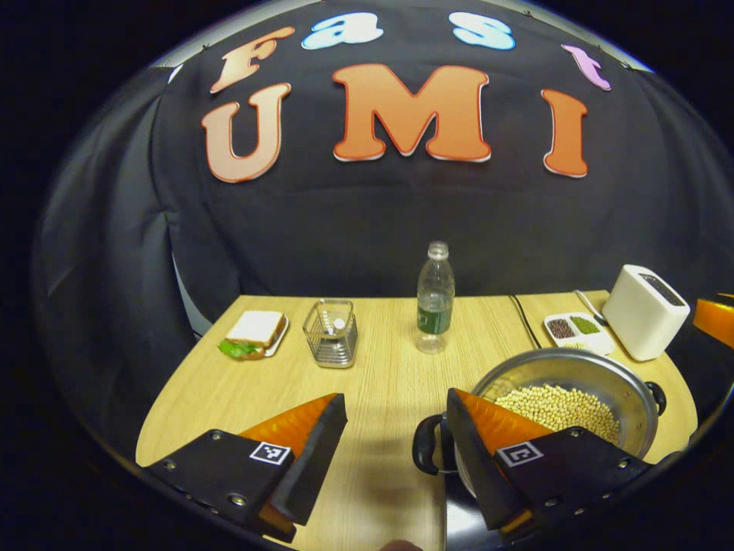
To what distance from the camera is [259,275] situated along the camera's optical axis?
74.2 cm

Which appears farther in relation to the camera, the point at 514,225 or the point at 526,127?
the point at 514,225

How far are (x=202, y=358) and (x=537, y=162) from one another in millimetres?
910

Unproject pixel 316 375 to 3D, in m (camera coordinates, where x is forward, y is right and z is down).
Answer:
(0.390, -0.091, 0.196)

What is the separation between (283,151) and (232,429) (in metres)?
0.648

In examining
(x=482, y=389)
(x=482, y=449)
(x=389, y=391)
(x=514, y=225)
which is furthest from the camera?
(x=514, y=225)

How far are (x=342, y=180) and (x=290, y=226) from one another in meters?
0.200

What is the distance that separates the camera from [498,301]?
0.548 m

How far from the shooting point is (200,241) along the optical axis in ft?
2.257

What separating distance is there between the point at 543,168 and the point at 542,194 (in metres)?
0.077

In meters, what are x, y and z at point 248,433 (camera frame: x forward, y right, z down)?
(0.074, -0.053, 0.075)

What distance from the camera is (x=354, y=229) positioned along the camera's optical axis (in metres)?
0.603

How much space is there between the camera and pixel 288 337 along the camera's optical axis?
0.492m

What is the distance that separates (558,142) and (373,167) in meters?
0.462

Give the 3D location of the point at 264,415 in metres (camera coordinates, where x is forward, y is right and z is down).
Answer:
(0.299, -0.167, 0.245)

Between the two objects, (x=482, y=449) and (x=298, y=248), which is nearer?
(x=482, y=449)

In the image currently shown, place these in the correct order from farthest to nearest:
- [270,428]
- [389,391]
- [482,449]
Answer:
[389,391] > [270,428] > [482,449]

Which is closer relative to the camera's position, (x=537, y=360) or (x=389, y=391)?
(x=537, y=360)

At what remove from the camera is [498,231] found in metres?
0.535

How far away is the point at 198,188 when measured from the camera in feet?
1.937

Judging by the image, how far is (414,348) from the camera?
1.438 ft

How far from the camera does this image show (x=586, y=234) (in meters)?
0.454

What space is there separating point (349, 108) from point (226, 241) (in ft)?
1.871
